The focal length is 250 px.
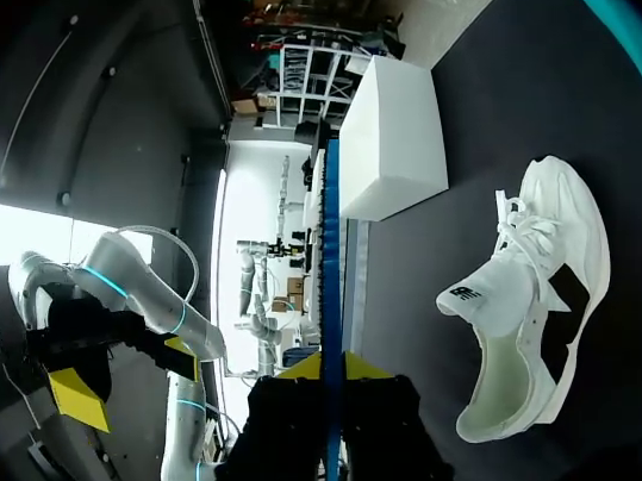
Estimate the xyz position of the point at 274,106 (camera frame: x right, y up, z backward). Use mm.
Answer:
(-922, 2615, -4323)

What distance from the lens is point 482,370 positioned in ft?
0.63

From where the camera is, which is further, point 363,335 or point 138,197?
point 138,197

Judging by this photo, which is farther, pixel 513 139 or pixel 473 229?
pixel 473 229

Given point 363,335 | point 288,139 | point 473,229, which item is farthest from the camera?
point 288,139

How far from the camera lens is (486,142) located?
0.30 metres

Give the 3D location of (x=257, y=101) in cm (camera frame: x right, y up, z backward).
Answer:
(-122.0, 265.8, -415.1)

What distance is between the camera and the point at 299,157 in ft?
15.32

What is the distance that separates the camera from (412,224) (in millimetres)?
551

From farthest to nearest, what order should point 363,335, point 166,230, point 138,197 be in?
point 166,230
point 138,197
point 363,335

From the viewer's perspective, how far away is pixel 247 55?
251.9cm

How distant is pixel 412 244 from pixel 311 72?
4059mm

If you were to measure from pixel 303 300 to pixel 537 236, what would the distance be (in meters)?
4.43

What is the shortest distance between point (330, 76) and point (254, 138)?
2108 millimetres

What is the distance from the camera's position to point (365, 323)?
33.20 inches

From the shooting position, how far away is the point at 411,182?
1.339ft

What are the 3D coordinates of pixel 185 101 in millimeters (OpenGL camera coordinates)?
(-2343, 2422, -3363)

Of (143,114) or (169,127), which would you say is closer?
(143,114)

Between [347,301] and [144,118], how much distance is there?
3666 mm

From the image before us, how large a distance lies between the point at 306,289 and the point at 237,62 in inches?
149.82

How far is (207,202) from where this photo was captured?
14.833ft

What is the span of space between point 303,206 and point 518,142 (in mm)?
4075

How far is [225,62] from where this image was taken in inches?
130.27
